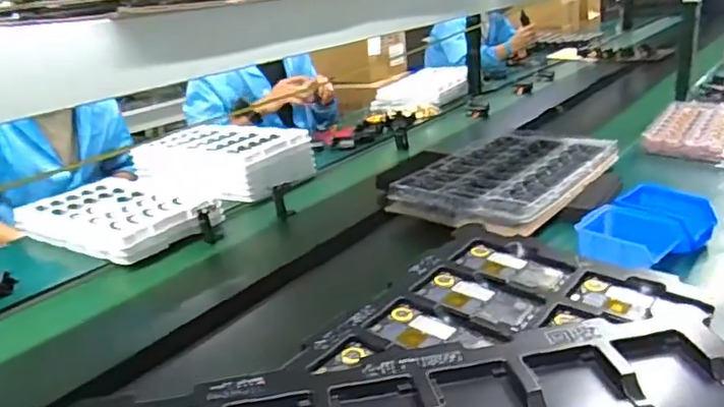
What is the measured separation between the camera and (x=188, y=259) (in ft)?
4.052

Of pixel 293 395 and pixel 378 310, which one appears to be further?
pixel 378 310

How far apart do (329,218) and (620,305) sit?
85.2cm

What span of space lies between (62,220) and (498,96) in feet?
5.287

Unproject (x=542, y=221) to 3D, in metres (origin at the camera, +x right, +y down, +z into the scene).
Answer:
(0.317, 0.031, 1.070)

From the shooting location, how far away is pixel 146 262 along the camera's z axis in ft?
3.907

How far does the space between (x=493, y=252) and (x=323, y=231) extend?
69.8 cm

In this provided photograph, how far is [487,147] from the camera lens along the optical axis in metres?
1.471

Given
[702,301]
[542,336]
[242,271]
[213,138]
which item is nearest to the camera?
[542,336]

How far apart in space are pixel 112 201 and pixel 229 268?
0.313 m

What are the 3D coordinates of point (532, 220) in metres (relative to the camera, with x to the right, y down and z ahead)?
(0.297, 0.029, 1.063)

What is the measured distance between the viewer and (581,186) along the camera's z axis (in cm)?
125.4

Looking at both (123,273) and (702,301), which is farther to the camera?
(123,273)

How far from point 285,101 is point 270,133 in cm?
43.6

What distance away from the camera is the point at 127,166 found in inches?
70.68

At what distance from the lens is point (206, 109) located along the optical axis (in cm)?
196.6

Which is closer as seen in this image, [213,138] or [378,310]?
[378,310]

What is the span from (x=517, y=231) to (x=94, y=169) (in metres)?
1.249

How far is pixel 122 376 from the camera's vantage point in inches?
32.96

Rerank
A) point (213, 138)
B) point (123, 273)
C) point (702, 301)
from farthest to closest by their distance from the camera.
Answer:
point (213, 138)
point (123, 273)
point (702, 301)

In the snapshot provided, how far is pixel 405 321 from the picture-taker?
630 mm

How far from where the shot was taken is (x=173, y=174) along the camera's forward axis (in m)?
1.477

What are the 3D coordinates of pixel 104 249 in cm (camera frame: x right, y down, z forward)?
(-50.9, 9.1, 120.2)
